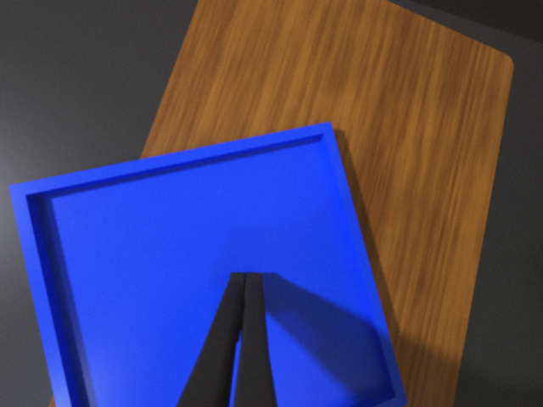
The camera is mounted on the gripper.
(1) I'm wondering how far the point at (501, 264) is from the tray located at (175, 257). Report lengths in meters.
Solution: 0.202
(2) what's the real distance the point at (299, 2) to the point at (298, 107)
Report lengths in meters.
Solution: 0.067
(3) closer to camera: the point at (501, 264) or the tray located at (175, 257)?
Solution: tray located at (175, 257)
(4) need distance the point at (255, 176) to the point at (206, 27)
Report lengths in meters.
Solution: 0.091
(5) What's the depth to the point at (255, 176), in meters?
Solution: 0.173
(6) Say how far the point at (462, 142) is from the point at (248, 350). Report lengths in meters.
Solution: 0.188
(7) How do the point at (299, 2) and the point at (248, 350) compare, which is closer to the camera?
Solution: point at (248, 350)
